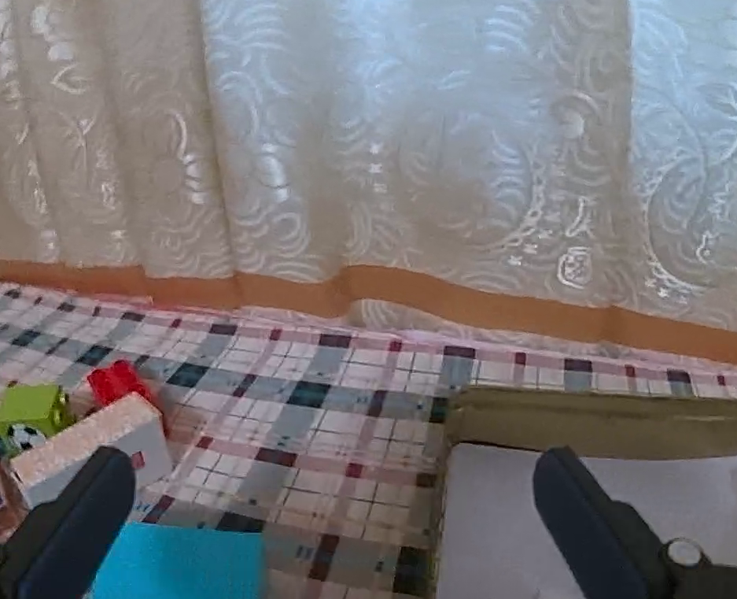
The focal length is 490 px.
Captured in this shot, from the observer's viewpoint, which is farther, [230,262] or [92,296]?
[92,296]

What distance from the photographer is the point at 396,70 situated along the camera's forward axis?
0.950 ft

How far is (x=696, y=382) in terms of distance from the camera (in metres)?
0.292

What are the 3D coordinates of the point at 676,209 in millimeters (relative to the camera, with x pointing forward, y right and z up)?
(273, 209, 61)

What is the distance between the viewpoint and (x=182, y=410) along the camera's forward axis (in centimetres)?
26.9

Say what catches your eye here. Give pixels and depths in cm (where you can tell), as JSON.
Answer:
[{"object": "red brick", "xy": [119, 382]}, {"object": "pale box", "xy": [93, 439]}, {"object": "blue brick", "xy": [182, 579], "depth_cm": 14.3}, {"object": "gold tray", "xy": [622, 406], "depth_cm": 21.4}, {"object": "green brick", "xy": [32, 410], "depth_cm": 21.5}]

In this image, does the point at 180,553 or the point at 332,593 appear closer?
the point at 180,553

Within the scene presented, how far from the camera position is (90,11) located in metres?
0.273

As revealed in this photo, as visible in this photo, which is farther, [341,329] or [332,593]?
[341,329]

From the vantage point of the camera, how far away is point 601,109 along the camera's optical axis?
0.791 ft

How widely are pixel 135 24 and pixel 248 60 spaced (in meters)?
0.094

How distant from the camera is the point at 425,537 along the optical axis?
20.1 centimetres

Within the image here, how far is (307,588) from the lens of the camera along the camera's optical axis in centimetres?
17.5

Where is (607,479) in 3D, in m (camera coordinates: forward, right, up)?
(0.215, 0.126, -0.091)

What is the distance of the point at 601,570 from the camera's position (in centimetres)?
7.2

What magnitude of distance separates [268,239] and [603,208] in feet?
0.744

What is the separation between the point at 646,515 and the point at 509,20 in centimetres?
27.5

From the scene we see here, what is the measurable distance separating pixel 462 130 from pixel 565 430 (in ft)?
0.614
